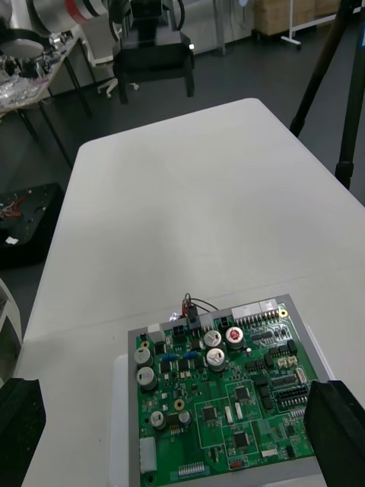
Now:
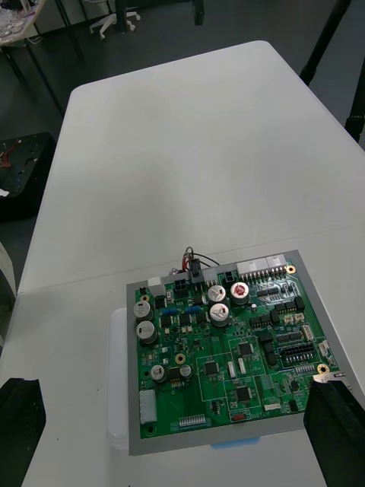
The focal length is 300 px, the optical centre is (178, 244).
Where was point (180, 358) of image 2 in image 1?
[179, 404]
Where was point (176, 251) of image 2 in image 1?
[177, 296]
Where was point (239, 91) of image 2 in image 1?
[233, 144]
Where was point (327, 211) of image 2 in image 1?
[321, 254]
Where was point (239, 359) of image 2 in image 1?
[236, 404]
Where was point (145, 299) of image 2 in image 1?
[145, 345]
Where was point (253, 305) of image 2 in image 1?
[248, 349]
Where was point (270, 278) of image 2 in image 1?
[263, 323]
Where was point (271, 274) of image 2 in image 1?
[265, 318]
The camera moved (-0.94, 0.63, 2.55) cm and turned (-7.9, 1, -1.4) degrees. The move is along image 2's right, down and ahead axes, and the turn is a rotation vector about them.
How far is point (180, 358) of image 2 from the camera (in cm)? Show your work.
Same point in image 1: (179, 404)
Lens distortion: small
Corrected for the turn = (179, 404) rotated by (7.9, -1, 1.4) degrees = (171, 354)
Disparity in x = 171 - 180 = -9 px, too small to triangulate
Estimated depth ≈ 27.6 cm
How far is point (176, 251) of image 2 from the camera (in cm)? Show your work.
Same point in image 1: (177, 296)
Lens distortion: small
Corrected for the turn = (177, 296) rotated by (7.9, -1, 1.4) degrees = (171, 254)
Disparity in x = 171 - 176 = -5 px, too small to triangulate
Estimated depth ≈ 53.1 cm
